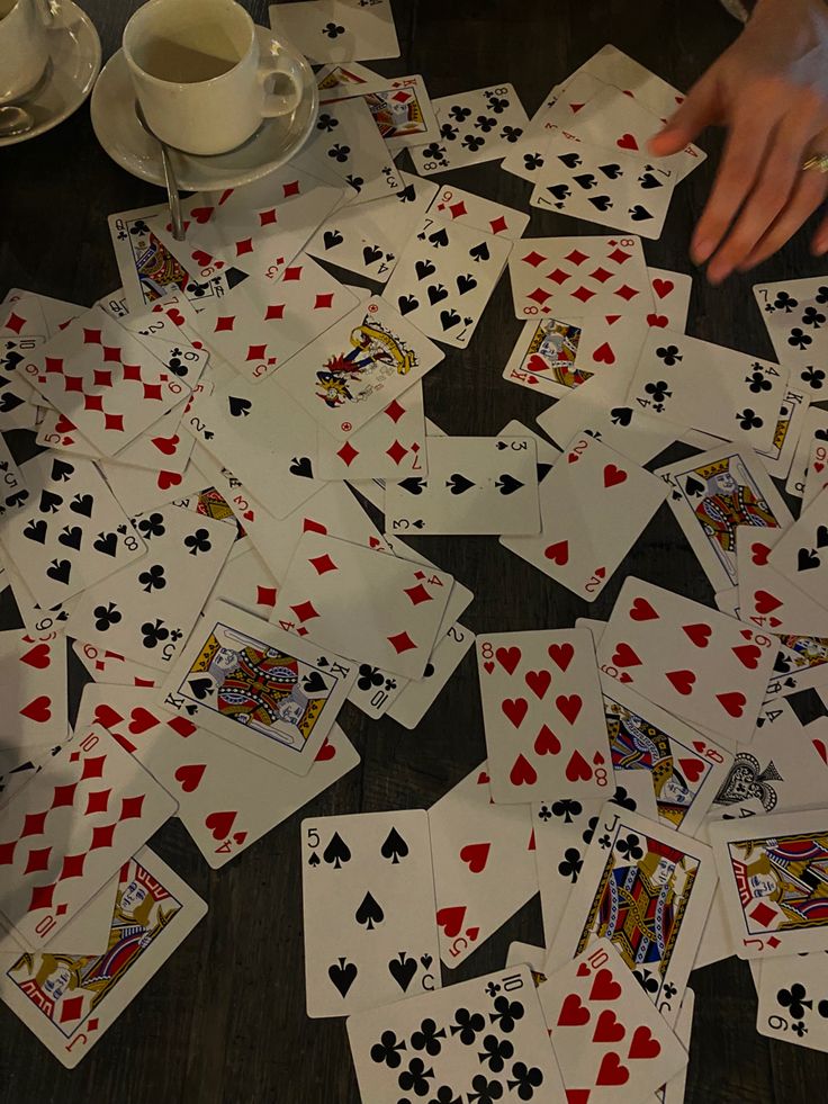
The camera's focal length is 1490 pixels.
1. Do you know how wide the white saucer at column 186, row 164 is? Tell me briefly.
Something like 4.8 inches.
2. how long is the playing card at column 641, row 904 actually, not in the image
Answer in a sentence.
I'd guess 4.2 inches.
3. Tell me how far into the scene the playing card at column 641, row 904 sits, measured from the camera. Tell me briefly.
Depth: 29.1 inches.
4. the playing card at column 641, row 904, width
Answer in a sentence.
I'd say 2.9 inches.
